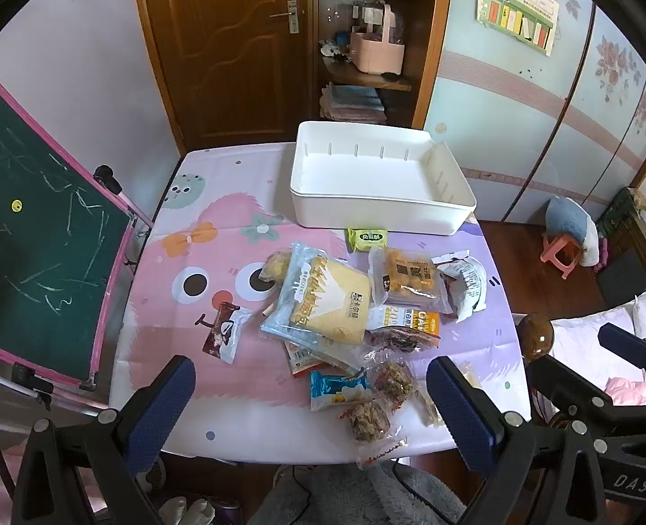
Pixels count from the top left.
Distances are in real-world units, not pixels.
**Question:** how far is it the spot at (418,283) to the spot at (497,400)
**Answer:** 0.225 metres

**Question:** how far is it the spot at (332,91) to the spot at (500,207)
**Answer:** 1.111 metres

**Question:** how far is it the spot at (273,252) to the spot at (75,239)
**Answer:** 0.503 metres

**Question:** Please report the distance between the lens and the spot at (75,239).
**Answer:** 0.454 metres

**Question:** How far does the camera sit from the spot at (418,283)?
**Answer:** 0.374 metres

**Question:** The spot at (497,400) is how far from the camera?
**Answer:** 0.316 metres

**Question:** When you look at this picture and think about how far things are from the camera, which would you say is nearer, the spot at (273,252) or the spot at (332,91)?
**Answer:** the spot at (273,252)

**Question:** distance camera the spot at (533,211)
**Answer:** 1.350 metres

